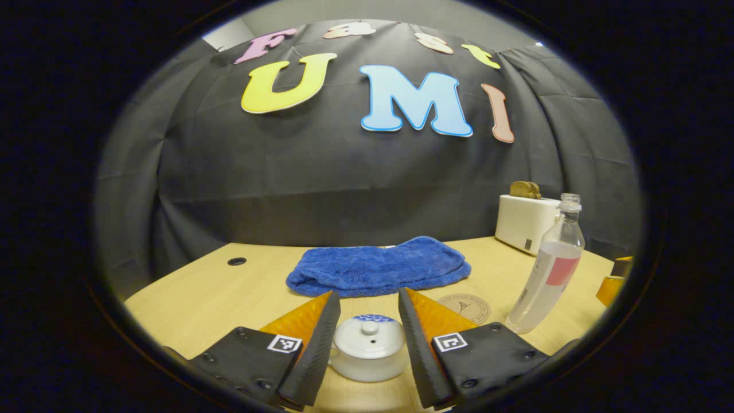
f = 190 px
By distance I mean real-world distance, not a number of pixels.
Prompt: How far do you reckon the spot at [455, 186] is from the spot at [487, 93]? Roughly is fine.
Response: 485 millimetres

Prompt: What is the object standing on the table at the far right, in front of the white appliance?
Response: It is a clear plastic bottle with a pink and white label.

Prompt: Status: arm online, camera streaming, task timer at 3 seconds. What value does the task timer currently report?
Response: 3 seconds.

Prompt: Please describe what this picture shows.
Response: The picture shows a fisheye view of a gripper over a light wooden table holding several household items, with a dark curtain bearing colorful letters in the background.

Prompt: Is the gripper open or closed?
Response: The gripper is open.

